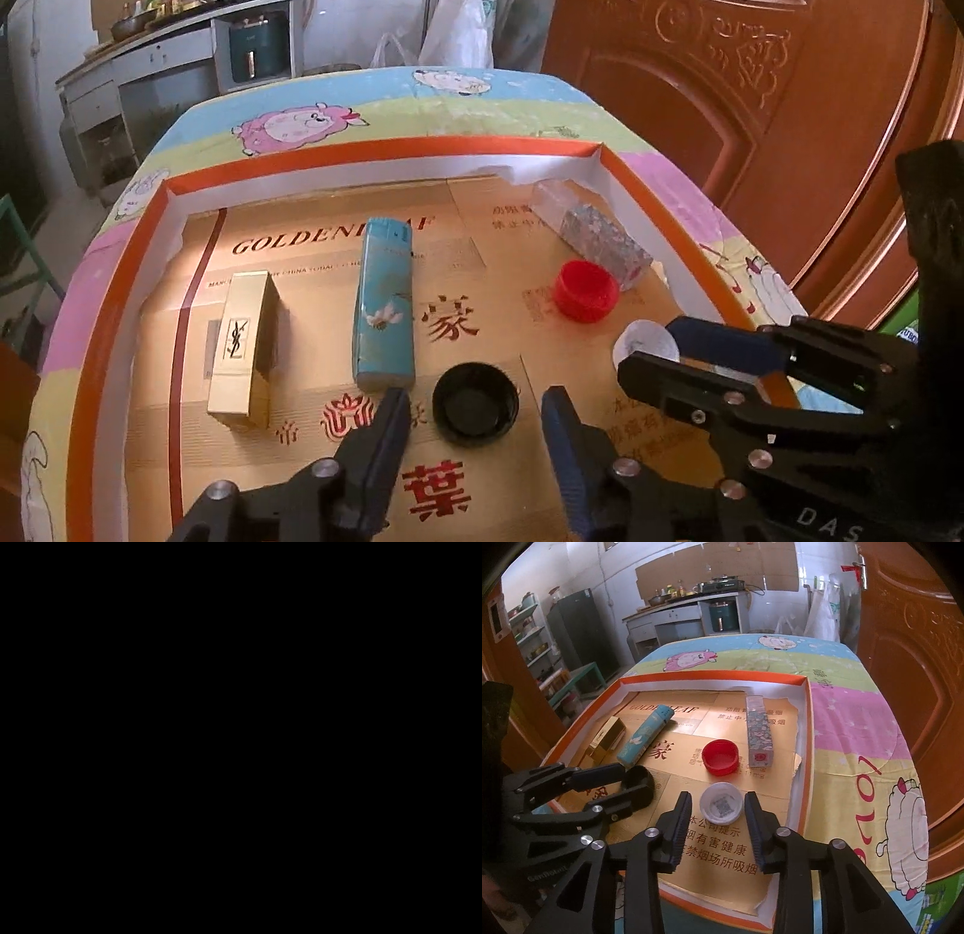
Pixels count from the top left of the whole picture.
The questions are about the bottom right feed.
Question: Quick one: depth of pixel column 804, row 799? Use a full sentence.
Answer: The camera is separated from pixel column 804, row 799 by 10.6 cm.

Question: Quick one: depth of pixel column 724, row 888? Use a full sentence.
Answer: The camera is separated from pixel column 724, row 888 by 9.8 cm.

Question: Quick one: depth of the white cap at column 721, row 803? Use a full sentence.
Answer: The camera is separated from the white cap at column 721, row 803 by 12.7 cm.

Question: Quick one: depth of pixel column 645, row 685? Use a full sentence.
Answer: The camera is separated from pixel column 645, row 685 by 27.4 cm.

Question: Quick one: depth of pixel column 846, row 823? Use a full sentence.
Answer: The camera is separated from pixel column 846, row 823 by 11.0 cm.

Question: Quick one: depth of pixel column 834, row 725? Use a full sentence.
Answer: The camera is separated from pixel column 834, row 725 by 17.5 cm.

